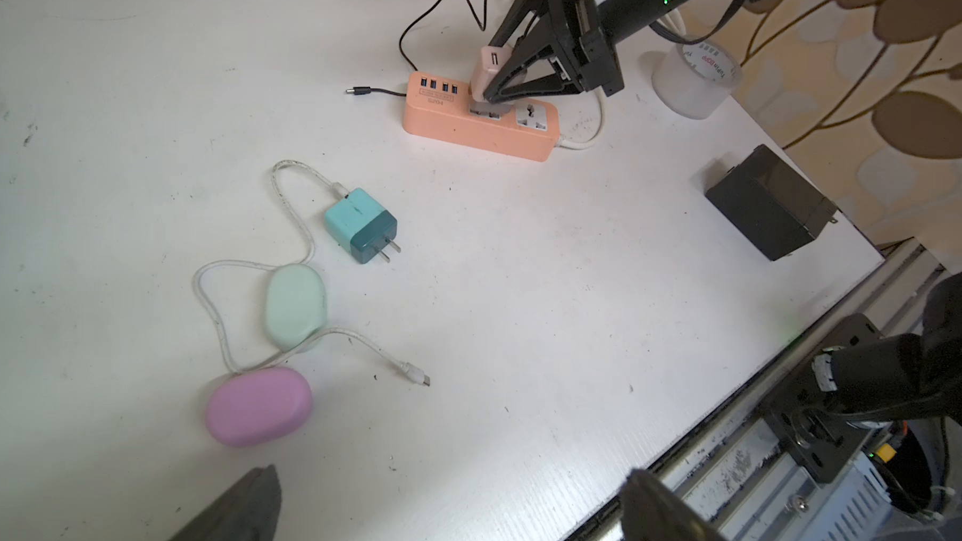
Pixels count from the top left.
Along the tool's pointing axis, how far past the tip is the teal charger at [361, 223]? Tell me briefly. Answer: The teal charger at [361, 223]: 206 mm.
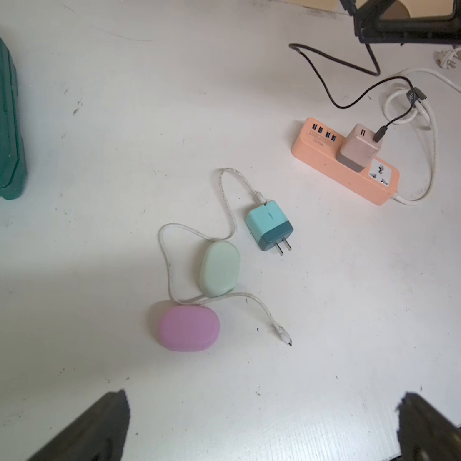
Along the tool's pointing axis, how far past the tip is the teal charger? Tell me briefly. Answer: The teal charger: 239 mm.
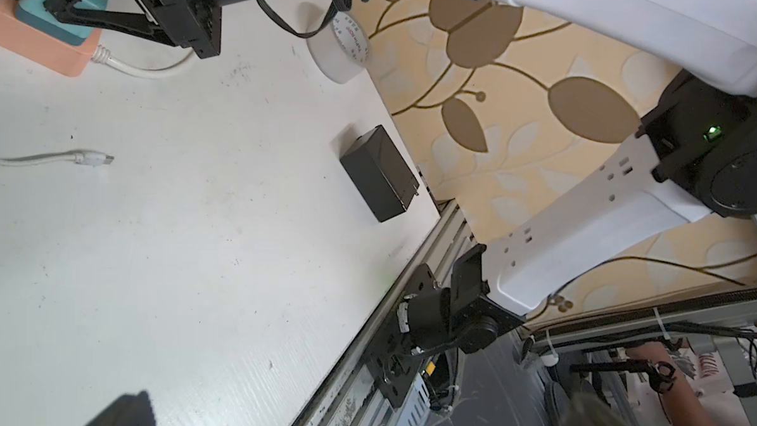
Along the tool's pointing axis, how far past the tip is the black box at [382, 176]? Tell me briefly. Answer: The black box: 420 mm.
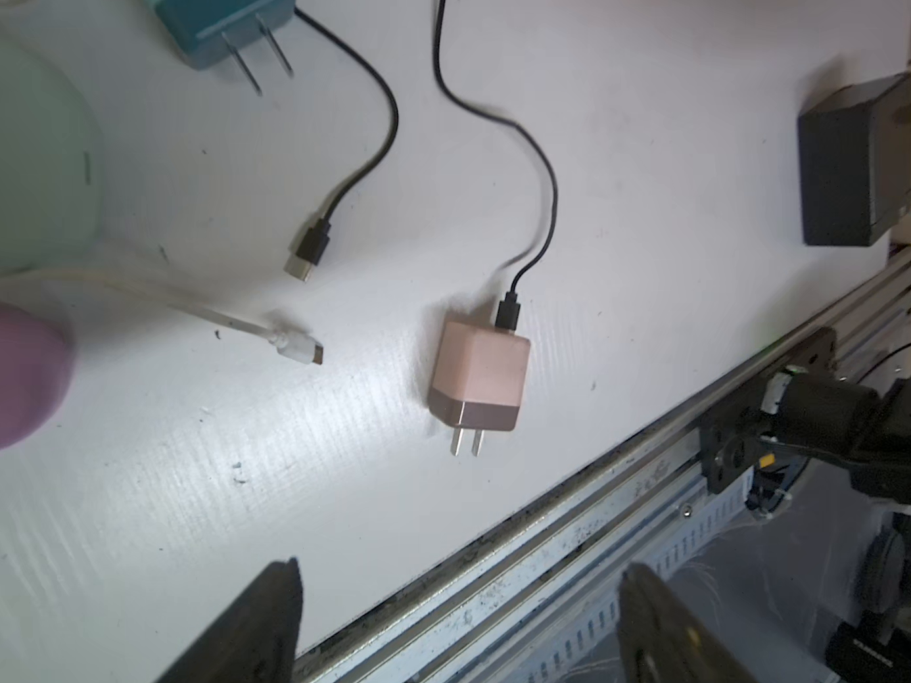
Along the tool's pointing axis, how far past the tip is the pinkish-beige cube-shaped plastic USB charger at [481, 363]? Tell me briefly. Answer: The pinkish-beige cube-shaped plastic USB charger at [481, 363]: 118 mm.
